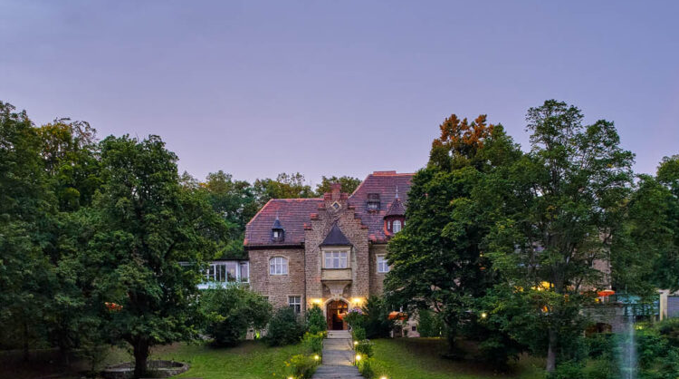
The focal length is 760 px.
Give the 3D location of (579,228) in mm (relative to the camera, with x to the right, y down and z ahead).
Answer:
(10455, 1743, 33107)

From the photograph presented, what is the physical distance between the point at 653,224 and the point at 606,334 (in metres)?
5.34

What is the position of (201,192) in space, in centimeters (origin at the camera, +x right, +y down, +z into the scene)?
(-640, 17, 3514)

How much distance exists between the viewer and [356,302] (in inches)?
1908

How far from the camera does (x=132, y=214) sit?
105ft

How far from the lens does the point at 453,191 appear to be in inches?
1623

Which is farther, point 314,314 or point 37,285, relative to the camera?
point 314,314

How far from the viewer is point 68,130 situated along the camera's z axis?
1766 inches

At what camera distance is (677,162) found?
48.1 meters

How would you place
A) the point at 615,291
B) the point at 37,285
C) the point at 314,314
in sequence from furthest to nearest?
the point at 314,314, the point at 615,291, the point at 37,285

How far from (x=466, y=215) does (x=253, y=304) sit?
1378 centimetres

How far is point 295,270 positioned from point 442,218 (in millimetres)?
13001

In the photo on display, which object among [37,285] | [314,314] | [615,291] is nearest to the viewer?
[37,285]

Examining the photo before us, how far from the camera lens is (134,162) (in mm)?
32513

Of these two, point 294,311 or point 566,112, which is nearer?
point 566,112

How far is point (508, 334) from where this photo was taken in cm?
3695

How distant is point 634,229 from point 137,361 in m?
22.5

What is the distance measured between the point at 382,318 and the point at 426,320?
3.06 metres

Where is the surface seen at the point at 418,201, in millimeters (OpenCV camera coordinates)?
(4374, 713, 42074)

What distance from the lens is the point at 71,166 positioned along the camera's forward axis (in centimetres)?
4141

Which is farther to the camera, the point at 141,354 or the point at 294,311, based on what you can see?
the point at 294,311

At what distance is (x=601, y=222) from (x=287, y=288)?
2286 cm

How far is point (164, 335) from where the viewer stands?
30762mm
